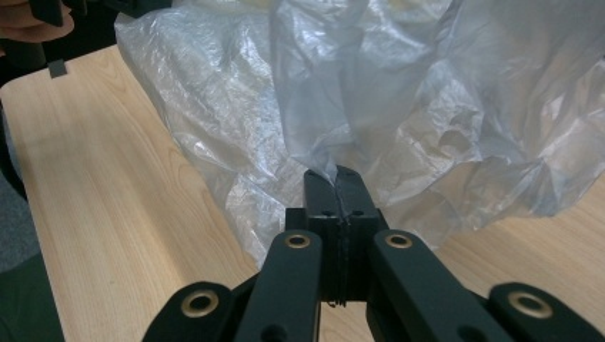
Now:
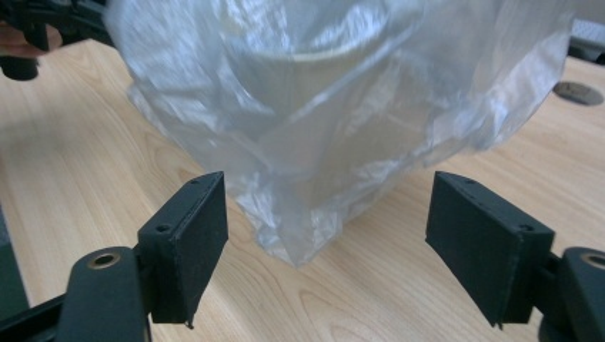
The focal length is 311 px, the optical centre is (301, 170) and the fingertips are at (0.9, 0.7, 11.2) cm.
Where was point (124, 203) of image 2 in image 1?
[151, 228]
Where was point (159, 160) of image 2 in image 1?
[182, 179]
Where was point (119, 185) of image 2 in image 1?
[144, 206]
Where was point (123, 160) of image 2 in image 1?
[147, 177]
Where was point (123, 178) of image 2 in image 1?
[148, 198]
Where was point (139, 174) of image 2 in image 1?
[163, 194]
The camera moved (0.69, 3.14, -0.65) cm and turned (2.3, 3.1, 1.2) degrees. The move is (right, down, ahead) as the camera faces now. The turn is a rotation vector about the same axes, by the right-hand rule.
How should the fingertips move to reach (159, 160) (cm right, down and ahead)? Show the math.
In image 1: (182, 179)
Lens distortion: small
Without the rotation = (182, 179) rotated by (-2.3, -3.1, -1.2) degrees = (162, 195)
Parallax in y = 195 - 160 = 35 px
Pixels from centre = 195 - 170 = 25 px
Depth = (focal length · move down - pixels from centre · move ahead) / parallax = (311 · 3.14 - 25 · (-0.65)) / 35 = (976.54 - (-16.25)) / 35 = 992.79 / 35 = 28.4 cm
Right of the camera ≈ -13.1 cm
Down from the camera ≈ -1.0 cm
Offset = (right, down, depth) - fingertips = (-13.1, -1.0, 28.4) - (0.9, 0.7, 11.2) = (-14.0, -1.7, 17.2) cm
Between the fingers? no
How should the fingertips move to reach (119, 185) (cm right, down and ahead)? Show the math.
In image 1: (144, 206)
Lens distortion: small
Without the rotation = (144, 206) rotated by (-2.3, -3.1, -1.2) degrees = (122, 224)
Parallax in y = 224 - 185 = 39 px
Pixels from centre = 224 - 170 = 54 px
Depth = (focal length · move down - pixels from centre · move ahead) / parallax = (311 · 3.14 - 54 · (-0.65)) / 39 = (976.54 - (-35.1)) / 39 = 1011.64 / 39 = 25.9 cm
Right of the camera ≈ -15.3 cm
Down from the camera ≈ 1.3 cm
Offset = (right, down, depth) - fingertips = (-15.3, 1.3, 25.9) - (0.9, 0.7, 11.2) = (-16.2, 0.6, 14.7) cm
Between the fingers? no
